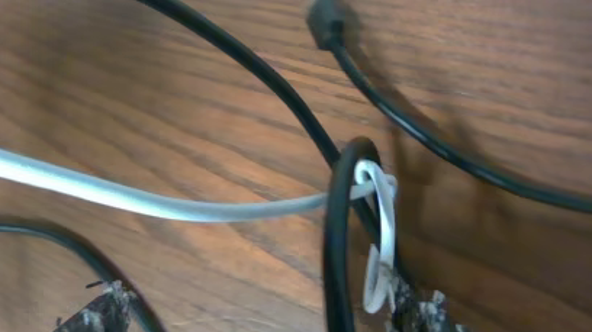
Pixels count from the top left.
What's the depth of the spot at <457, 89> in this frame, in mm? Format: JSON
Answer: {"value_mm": 179}
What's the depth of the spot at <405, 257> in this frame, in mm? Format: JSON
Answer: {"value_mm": 163}
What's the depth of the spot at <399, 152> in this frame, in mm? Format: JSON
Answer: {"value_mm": 176}
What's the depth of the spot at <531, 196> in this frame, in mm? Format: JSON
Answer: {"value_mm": 159}
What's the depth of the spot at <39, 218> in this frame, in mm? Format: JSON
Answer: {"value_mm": 210}
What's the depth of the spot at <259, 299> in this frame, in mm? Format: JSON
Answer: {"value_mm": 170}
